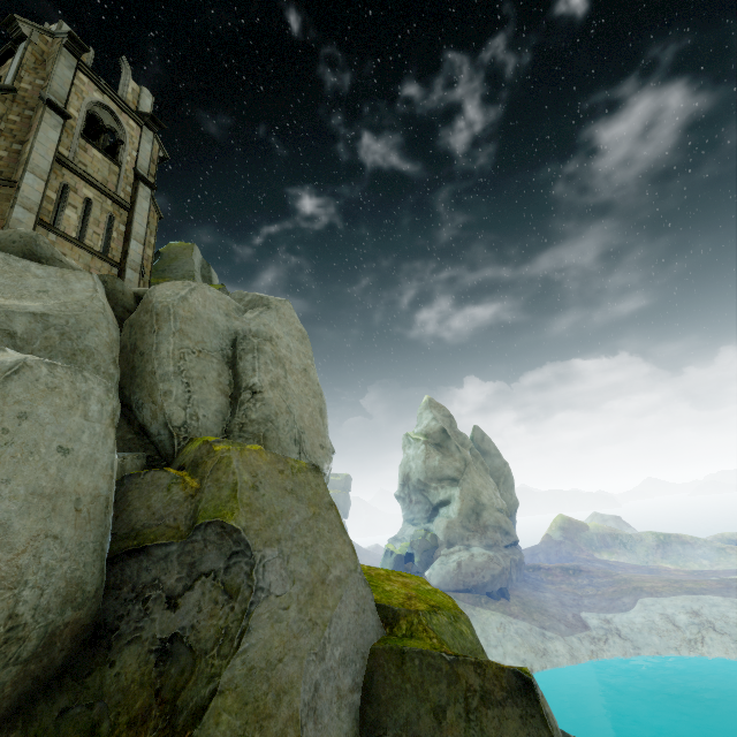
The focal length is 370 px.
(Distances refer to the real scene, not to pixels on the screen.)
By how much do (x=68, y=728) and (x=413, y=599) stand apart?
24.4ft

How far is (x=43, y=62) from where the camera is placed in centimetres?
1692

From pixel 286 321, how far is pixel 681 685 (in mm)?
42671

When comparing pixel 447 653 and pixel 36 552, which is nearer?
pixel 36 552

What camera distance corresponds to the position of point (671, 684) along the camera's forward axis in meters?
30.4

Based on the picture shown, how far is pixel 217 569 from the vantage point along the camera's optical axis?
7.49 metres

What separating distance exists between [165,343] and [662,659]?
46.9 m

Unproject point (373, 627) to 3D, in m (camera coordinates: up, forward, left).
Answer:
(-5.94, 8.46, -0.12)

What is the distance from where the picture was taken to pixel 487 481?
187ft

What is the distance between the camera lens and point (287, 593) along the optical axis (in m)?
7.56

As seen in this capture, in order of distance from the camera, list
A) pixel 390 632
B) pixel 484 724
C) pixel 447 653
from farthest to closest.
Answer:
pixel 390 632 > pixel 447 653 > pixel 484 724

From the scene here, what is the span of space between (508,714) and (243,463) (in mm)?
7515

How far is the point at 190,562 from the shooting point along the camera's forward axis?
295 inches

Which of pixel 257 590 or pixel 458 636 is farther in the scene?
pixel 458 636

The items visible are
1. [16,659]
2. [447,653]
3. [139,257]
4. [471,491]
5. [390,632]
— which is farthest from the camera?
[471,491]

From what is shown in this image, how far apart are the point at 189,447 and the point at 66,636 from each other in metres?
4.92

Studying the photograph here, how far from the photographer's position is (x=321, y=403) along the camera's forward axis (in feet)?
57.3

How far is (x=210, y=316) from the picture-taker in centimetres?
1381

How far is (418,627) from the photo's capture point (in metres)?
8.83

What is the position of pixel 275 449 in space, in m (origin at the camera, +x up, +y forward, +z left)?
(-2.82, 12.81, 3.22)

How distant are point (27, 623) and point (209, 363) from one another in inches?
332

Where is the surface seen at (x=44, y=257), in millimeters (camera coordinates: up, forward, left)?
(3426, 11359, 9993)

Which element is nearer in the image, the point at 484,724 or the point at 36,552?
the point at 36,552
